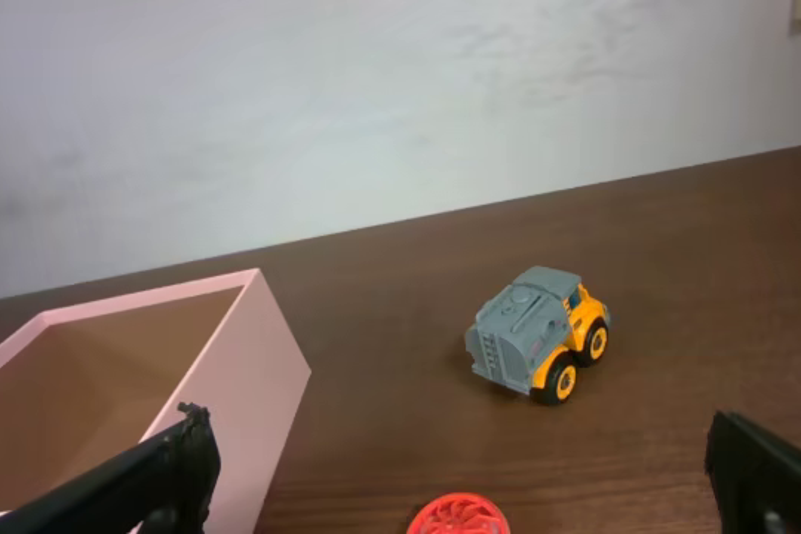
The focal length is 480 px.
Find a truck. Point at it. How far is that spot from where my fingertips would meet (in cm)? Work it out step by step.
Where the fingertips would meet: at (448, 442), depth ≈ 9.5 cm
Truck: at (536, 334), depth ≈ 28.3 cm
Forward = object depth − fingertip depth = 28.3 − 9.5 = 18.8 cm
Right of the fingertips ≈ 5.1 cm
Down from the fingertips ≈ 0.6 cm
Straight-line distance = √(forward² + right² + down²) = √(18.8² + 5.1² + 0.6²) = 19.5 cm
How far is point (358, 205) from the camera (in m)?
0.637
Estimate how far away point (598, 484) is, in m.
0.259
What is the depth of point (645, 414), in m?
0.289
